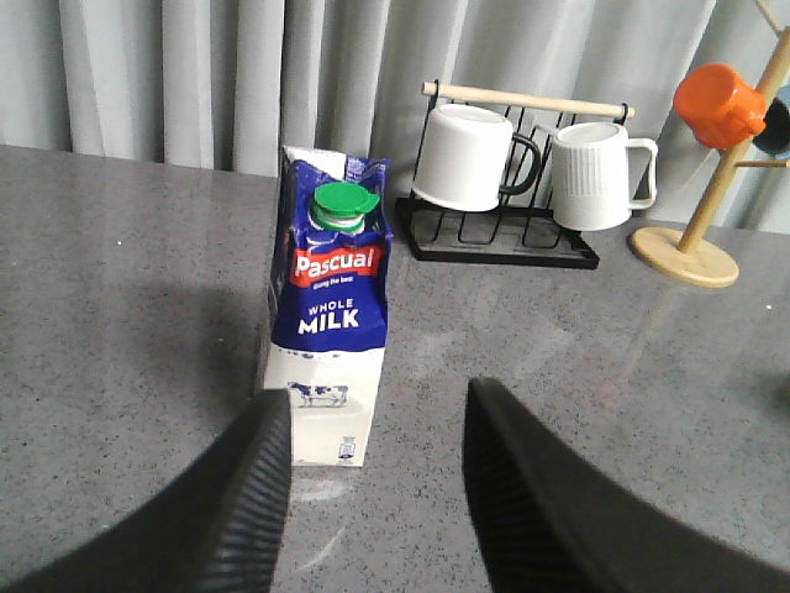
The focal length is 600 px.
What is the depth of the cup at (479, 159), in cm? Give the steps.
Physical size ≈ 10.4 cm
Endpoints: (468, 210), (490, 111)
Apparent size = sqrt((490 - 468)^2 + (210 - 111)^2) = 101 px
Depth = focal length * physical size / apparent size = 600 * 10.4 / 101 = 61.8 cm
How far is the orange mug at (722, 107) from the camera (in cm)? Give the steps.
Physical size ≈ 9.1 cm
Endpoints: (695, 69), (744, 138)
Apparent size = sqrt((744 - 695)^2 + (138 - 69)^2) = 85 px
Depth = focal length * physical size / apparent size = 600 * 9.1 / 85 = 64.2 cm
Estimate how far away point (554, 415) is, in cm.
49.4
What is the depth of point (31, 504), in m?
0.35
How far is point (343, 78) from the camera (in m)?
0.76
